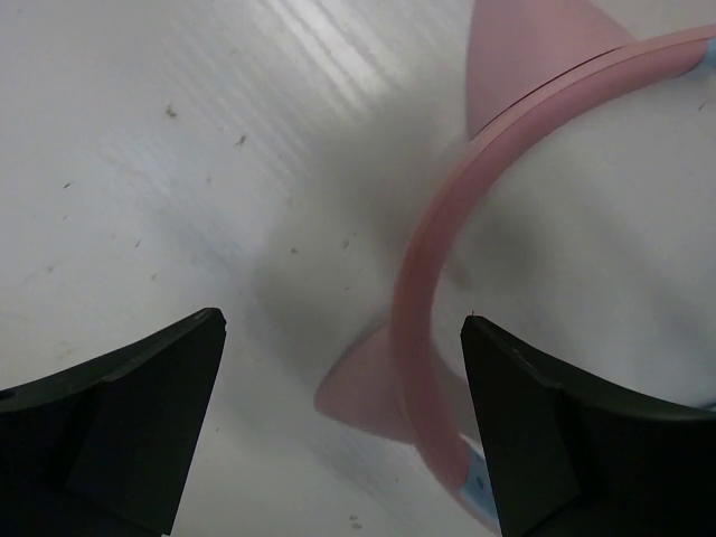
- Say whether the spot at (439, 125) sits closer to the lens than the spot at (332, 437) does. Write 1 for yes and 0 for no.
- 1
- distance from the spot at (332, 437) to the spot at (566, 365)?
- ~12.2cm
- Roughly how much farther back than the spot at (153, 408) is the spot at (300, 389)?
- ~8.2cm
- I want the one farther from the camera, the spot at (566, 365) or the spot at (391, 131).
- the spot at (391, 131)
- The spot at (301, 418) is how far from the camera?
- ~18.6cm
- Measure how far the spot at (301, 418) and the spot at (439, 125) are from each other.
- ~12.9cm
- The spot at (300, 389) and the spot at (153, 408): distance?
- ~8.7cm
